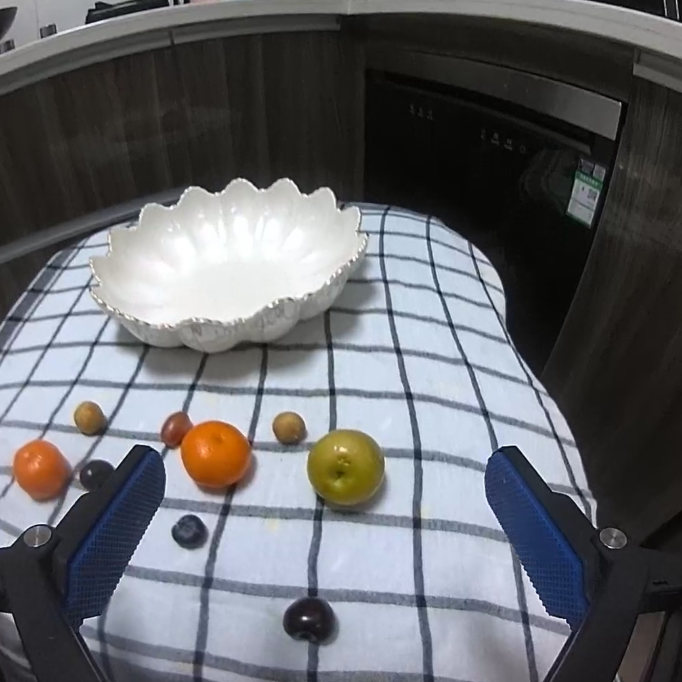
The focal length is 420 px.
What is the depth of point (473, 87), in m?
0.553
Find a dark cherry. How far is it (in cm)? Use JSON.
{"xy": [311, 620], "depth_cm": 17.9}
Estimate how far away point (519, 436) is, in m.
0.282
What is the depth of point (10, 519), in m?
0.225
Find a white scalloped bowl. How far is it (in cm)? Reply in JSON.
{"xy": [347, 267], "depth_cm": 35.2}
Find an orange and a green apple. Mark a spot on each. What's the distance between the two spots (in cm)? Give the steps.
Orange: at (216, 455), depth ≈ 25.0 cm
Green apple: at (345, 475), depth ≈ 23.5 cm
Gap across the image ≈ 8.1 cm
Depth gap = 25.0 - 23.5 = 1.5 cm
Total distance = √(gap across the image² + depth gap²) = √(8.1² + 1.5²) = 8.2 cm
